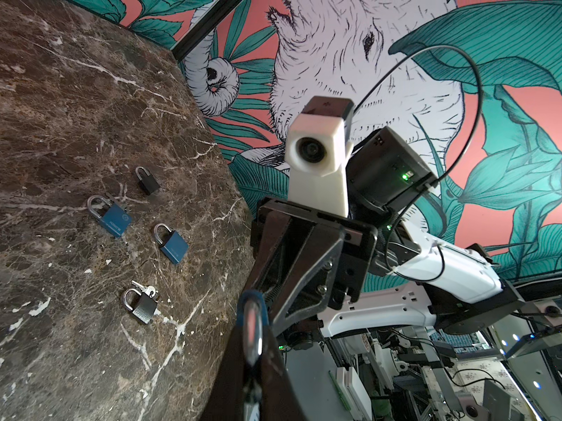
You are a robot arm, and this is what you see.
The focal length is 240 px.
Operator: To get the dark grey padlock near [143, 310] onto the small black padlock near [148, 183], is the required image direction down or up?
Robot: up
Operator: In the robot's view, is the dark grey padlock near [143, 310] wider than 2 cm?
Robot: yes
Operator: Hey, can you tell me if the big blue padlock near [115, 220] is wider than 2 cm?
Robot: yes
